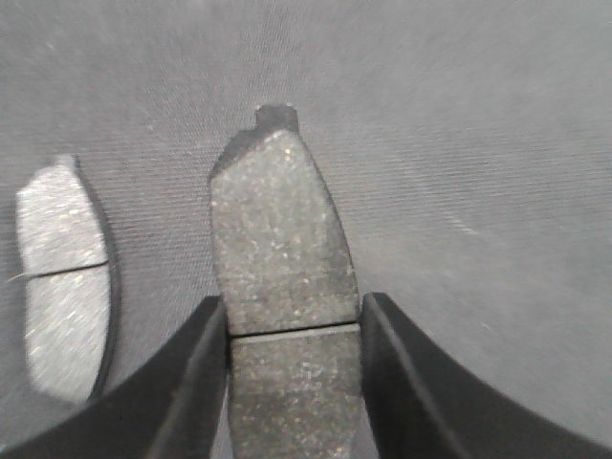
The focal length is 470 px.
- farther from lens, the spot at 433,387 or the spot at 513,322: the spot at 513,322
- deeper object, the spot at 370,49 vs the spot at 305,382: the spot at 370,49
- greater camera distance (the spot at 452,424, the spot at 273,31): the spot at 273,31
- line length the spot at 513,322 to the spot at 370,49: 7.0 inches
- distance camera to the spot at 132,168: 9.6 inches
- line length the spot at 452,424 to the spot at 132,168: 8.4 inches
